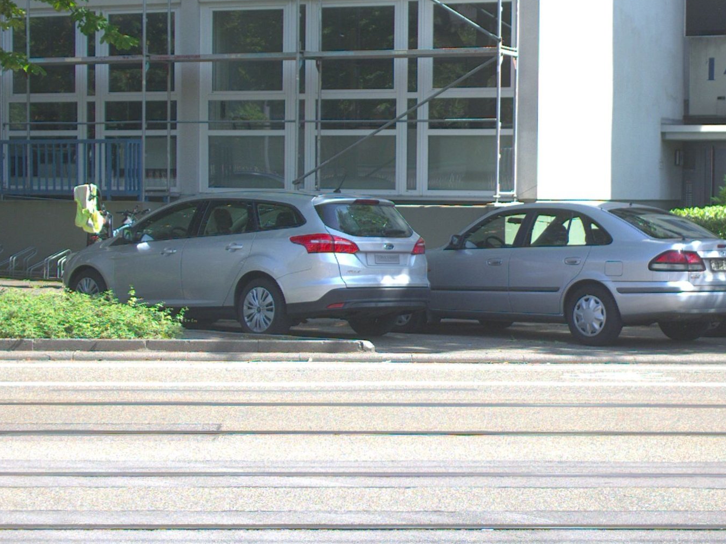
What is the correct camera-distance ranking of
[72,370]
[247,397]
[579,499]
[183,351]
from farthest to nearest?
1. [183,351]
2. [72,370]
3. [247,397]
4. [579,499]

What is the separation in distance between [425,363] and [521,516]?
317 inches

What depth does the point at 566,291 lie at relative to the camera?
18.5m

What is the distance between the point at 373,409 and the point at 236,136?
16.1 meters

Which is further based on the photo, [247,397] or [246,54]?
[246,54]

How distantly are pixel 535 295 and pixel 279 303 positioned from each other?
2.70m

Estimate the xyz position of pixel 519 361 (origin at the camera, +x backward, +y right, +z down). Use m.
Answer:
(-16.55, 1.40, 0.79)

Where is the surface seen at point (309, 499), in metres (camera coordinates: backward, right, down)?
(-9.03, -0.26, 1.10)

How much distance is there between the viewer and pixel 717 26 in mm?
37137

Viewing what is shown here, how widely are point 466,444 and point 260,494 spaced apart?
2174 mm

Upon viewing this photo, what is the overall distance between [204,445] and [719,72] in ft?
78.1

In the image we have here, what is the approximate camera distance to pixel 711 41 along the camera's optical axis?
33.1 metres

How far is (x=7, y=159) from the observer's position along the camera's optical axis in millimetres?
30189

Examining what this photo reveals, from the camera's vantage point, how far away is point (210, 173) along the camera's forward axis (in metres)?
28.5

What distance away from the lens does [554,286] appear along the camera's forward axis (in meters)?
18.7

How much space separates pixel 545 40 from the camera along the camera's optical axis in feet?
85.7

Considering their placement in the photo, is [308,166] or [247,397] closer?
[247,397]

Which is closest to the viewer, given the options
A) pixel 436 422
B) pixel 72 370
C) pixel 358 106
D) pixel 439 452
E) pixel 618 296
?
pixel 439 452

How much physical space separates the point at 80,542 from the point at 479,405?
5.19 m

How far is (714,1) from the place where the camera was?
36.5 meters

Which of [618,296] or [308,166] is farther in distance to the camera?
[308,166]

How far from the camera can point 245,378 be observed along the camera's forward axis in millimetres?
14736

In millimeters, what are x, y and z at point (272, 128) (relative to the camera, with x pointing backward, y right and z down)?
(-30079, -1475, -2315)
